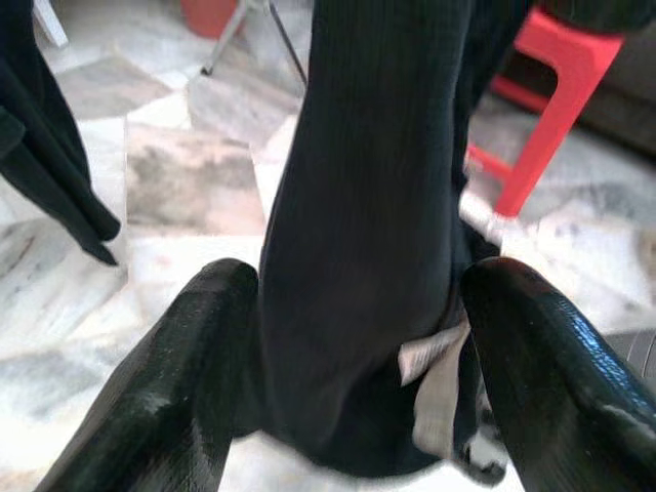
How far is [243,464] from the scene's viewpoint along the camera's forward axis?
2.363 feet

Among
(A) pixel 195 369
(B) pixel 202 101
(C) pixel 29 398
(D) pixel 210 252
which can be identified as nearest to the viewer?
(A) pixel 195 369

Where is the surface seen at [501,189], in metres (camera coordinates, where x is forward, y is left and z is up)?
(1.106, -0.450, 0.147)

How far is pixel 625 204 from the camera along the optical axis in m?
1.17

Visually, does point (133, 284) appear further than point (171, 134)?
No

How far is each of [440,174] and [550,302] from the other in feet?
0.10

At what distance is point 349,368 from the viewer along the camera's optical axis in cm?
11.5

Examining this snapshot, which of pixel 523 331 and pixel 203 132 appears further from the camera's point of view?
pixel 203 132

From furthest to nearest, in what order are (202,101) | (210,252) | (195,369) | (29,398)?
(202,101) > (210,252) > (29,398) > (195,369)

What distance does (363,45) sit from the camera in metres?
0.07

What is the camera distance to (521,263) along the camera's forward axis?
3.41 inches

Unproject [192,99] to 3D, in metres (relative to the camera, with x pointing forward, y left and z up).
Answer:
(1.177, 0.404, 0.412)

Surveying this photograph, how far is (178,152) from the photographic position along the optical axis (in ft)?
3.51

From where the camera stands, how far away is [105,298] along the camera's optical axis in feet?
2.80

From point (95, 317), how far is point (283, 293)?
87.7 centimetres

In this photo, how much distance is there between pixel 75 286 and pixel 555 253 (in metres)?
1.12

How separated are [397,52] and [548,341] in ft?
0.17

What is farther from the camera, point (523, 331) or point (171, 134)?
point (171, 134)

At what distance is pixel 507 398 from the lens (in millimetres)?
74

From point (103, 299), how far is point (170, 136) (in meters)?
0.47

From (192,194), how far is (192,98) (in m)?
0.35

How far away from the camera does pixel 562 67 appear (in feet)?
2.67

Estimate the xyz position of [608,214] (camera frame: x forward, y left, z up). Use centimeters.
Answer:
(113.5, -75.7, 8.0)
